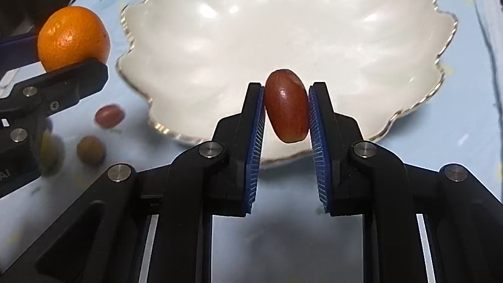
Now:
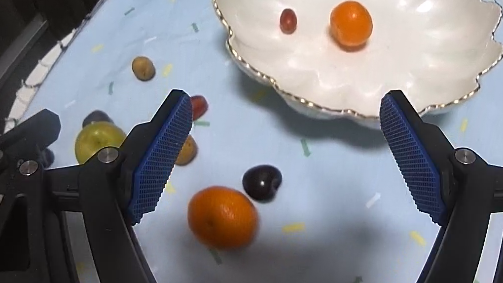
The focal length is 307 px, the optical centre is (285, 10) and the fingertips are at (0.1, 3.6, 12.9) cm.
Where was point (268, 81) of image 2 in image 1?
[147, 102]
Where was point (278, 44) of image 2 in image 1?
[197, 56]
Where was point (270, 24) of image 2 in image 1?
[194, 35]
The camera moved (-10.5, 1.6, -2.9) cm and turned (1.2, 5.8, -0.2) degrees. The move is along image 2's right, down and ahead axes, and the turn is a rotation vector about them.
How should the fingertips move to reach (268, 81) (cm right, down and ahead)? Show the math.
Match in image 1: (147, 102)
Lens distortion: too large to triangulate
Depth: about 21.0 cm
Right of the camera = (x - centre x) * depth / focal length = (268 - 285) * 21.0 / 307 = -1.2 cm
Down from the camera = (y - centre y) * depth / focal length = (81 - 10) * 21.0 / 307 = 4.9 cm
From the fingertips = (right, down, depth) - fingertips = (-1.2, 4.9, 21.0) - (0.1, 3.6, 12.9) = (-1.3, 1.3, 8.1) cm
Between the fingers? no
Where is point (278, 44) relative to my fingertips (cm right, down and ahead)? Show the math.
Match in image 1: (197, 56)
Lens distortion: small
Corrected for the turn = (197, 56) rotated by (-1.2, -5.8, 0.2) degrees = (162, 64)
Shift in x = 162 - 278 = -116 px
Pixels from centre = 162 - 285 = -123 px
Depth = (focal length * move right - pixels from centre * move ahead) / shift = (307 * (-10.5) - (-123) * (-2.9)) / (-116) = (-3223.5 - 356.7) / (-116) = -3580.2 / (-116) = 30.9 cm
Right of the camera = (x - centre x) * depth / focal length = (278 - 285) * 30.9 / 307 = -0.7 cm
Down from the camera = (y - centre y) * depth / focal length = (44 - 10) * 30.9 / 307 = 3.4 cm
From the fingertips = (right, down, depth) - fingertips = (-0.7, 3.4, 30.9) - (0.1, 3.6, 12.9) = (-0.8, -0.2, 18.0) cm
Between the fingers? no
